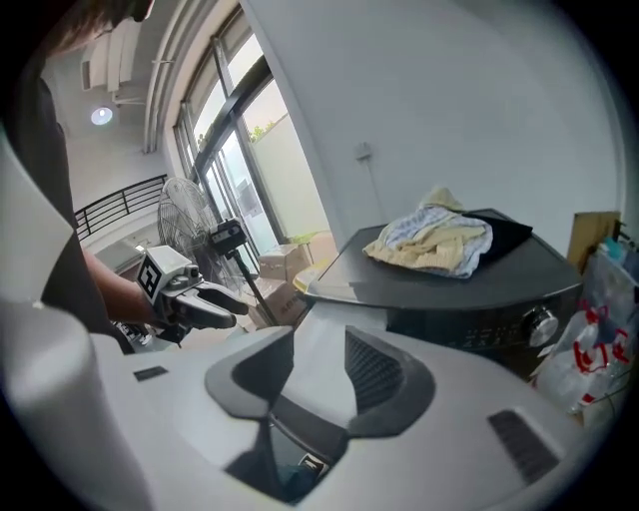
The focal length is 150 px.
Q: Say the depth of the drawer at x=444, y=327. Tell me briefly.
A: It's 18.5 centimetres away.
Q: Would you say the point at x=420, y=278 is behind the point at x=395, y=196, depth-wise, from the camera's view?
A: nope
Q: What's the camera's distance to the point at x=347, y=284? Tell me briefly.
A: About 33.5 centimetres.
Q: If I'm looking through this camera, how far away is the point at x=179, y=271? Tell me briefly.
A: 21.6 centimetres.
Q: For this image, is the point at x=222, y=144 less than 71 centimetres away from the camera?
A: nope
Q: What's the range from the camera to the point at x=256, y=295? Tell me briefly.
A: The depth is 89.6 centimetres.
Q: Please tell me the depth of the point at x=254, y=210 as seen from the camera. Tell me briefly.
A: 197.7 centimetres from the camera.
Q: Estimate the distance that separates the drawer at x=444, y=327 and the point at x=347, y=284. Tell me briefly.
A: Roughly 20.8 centimetres.
